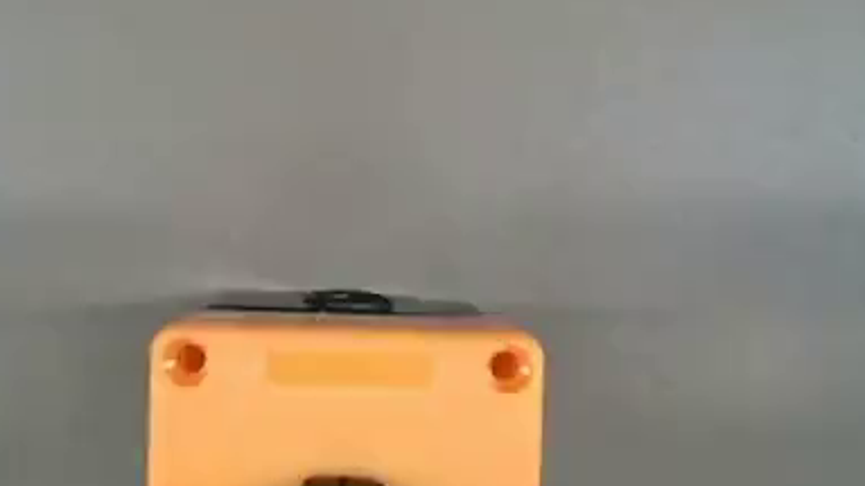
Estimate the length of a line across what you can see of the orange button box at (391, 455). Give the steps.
Physical span ~ 7.6 cm
Edges: (147, 455), (540, 455)
Apparent span = 540 - 147 = 393 px
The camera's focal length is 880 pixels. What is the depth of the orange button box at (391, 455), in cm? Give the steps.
Distance from the camera = focal length * physical span / apparent span = 880 * 7.6 / 393 = 17.0 cm
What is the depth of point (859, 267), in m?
0.236
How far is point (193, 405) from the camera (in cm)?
16.8
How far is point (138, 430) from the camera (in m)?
0.227
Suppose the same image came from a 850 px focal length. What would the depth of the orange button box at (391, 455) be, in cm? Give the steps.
Distance from the camera = focal length * physical span / apparent span = 850 * 7.6 / 393 = 16.4 cm
